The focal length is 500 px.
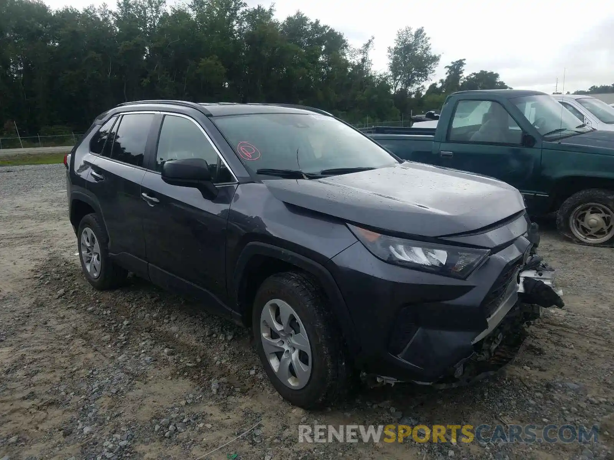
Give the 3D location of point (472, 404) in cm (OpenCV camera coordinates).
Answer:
(98, 104, 298)

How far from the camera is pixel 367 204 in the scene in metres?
2.69

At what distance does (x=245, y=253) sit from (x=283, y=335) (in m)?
0.54

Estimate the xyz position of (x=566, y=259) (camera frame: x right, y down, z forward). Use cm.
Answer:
(288, 33, 555)

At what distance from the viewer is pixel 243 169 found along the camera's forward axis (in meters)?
3.27

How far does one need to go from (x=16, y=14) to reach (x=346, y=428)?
6433cm

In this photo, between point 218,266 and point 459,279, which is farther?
point 218,266

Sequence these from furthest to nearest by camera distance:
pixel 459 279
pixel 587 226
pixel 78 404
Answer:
pixel 587 226, pixel 78 404, pixel 459 279

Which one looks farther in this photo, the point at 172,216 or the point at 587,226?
the point at 587,226

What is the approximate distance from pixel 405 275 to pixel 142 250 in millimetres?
2416

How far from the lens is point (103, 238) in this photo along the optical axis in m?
4.62

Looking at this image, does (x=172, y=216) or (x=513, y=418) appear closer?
(x=513, y=418)

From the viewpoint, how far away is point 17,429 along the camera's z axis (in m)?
2.90

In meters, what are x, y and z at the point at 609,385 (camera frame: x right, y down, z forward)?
(1.88, 0.97, 3.12)

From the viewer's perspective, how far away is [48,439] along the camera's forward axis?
2.80 metres

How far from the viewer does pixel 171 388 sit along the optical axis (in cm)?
328

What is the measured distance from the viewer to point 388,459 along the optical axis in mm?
2572

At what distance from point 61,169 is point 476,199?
18189mm

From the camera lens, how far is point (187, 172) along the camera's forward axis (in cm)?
316

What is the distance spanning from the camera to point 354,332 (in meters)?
2.60

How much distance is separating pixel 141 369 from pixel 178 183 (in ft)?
4.43

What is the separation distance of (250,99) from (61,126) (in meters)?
21.6

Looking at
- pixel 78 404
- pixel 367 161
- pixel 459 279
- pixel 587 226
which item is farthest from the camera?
pixel 587 226
